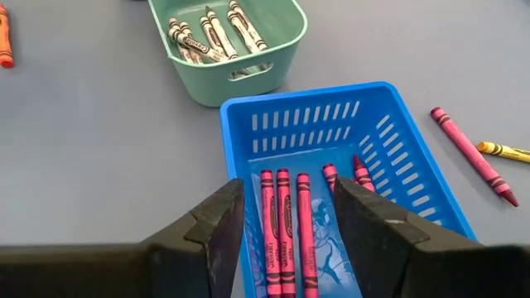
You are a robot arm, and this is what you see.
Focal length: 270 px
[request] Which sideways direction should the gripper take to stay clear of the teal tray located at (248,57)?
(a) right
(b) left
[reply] (a)
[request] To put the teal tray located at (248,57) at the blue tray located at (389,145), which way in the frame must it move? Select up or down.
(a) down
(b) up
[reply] (a)
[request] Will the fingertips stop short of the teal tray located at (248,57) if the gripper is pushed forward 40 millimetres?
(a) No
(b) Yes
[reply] (b)
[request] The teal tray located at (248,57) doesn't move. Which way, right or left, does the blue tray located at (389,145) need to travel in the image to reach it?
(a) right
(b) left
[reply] (b)
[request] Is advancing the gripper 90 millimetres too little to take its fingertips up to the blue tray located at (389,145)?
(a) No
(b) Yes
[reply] (a)
